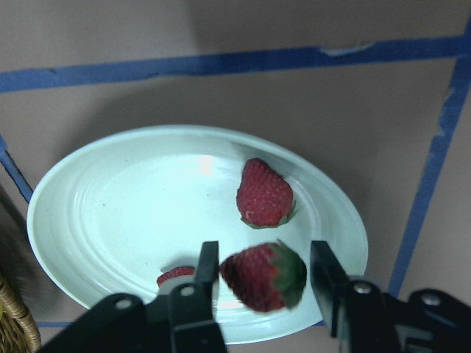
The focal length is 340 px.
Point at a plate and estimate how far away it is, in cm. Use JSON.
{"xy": [128, 207], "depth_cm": 20.1}
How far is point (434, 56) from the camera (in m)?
0.147
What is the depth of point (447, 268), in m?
0.241
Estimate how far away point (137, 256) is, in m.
0.231
